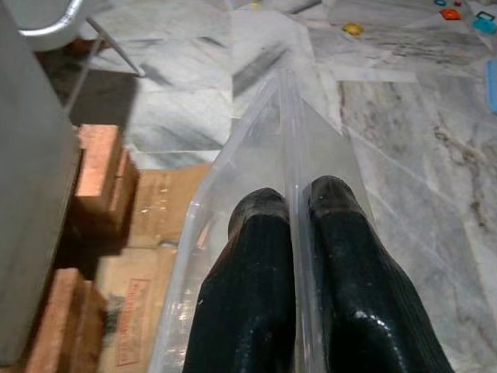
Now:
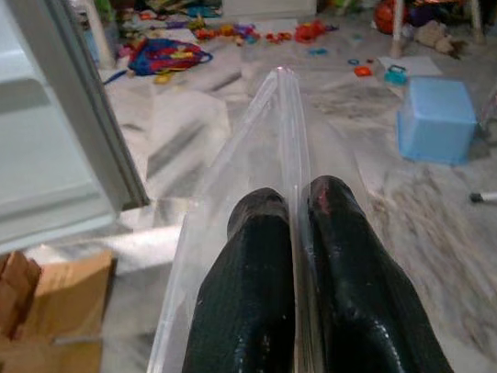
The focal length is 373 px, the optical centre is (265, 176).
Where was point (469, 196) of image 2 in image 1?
out of view
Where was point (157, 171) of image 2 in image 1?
[243, 90]
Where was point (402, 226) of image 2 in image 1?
[492, 179]
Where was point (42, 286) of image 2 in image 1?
[142, 190]
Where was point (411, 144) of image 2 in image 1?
out of view
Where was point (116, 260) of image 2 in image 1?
hidden
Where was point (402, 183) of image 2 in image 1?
[492, 137]
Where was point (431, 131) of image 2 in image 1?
out of view
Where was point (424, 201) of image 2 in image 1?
out of view
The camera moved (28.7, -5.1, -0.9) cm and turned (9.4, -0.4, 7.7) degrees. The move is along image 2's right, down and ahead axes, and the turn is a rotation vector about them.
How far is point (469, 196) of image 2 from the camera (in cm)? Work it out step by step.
Match in image 1: out of view, so can't triangulate
Estimated depth ~ 118.7 cm
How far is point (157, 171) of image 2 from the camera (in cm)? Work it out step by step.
Match in image 1: (243, 90)
Lens distortion: small
Corrected for the turn = (243, 90) rotated by (-9.4, 0.4, -7.7) degrees = (239, 156)
Shift in x = 239 - 157 = 82 px
Pixels from centre = 239 - 265 = -26 px
Depth = (focal length * move right - pixels from centre * move ahead) / shift = (373 * 28.7 - (-26) * (-0.9)) / 82 = (10705.1 - 23.4) / 82 = 10681.7 / 82 = 130.3 cm
